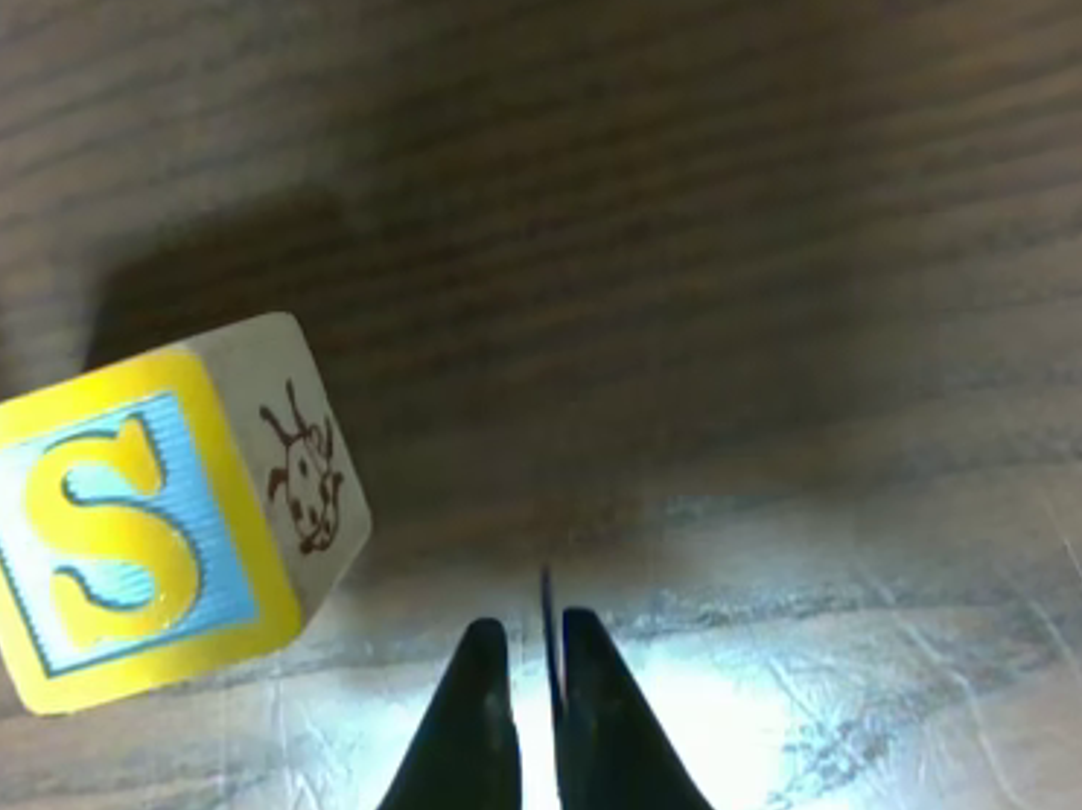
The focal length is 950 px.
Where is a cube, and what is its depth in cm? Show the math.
Position in the image: (150, 496)
Endpoints: (102, 367), (209, 669)
Apparent size = sqrt((209 - 102)^2 + (669 - 367)^2) = 320 px
Actual size: about 3.0 cm
Distance from the camera = focal length * actual size / apparent size = 950 * 3.0 / 320 = 8.9 cm
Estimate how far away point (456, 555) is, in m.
0.116
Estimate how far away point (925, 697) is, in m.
0.114
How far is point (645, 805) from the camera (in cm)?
6.2
